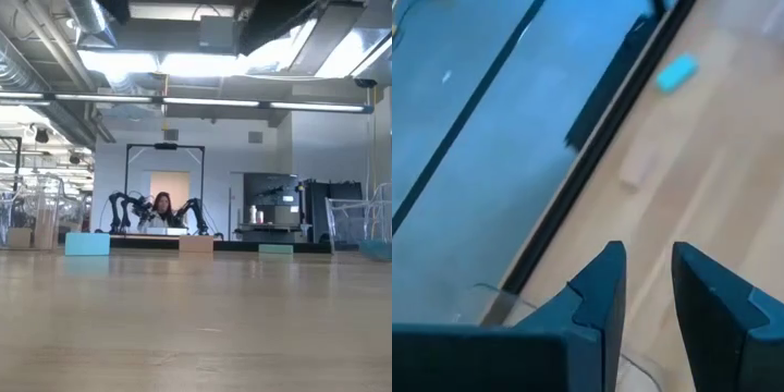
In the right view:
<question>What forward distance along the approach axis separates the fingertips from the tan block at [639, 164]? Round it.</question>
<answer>That'd be 14 in.</answer>
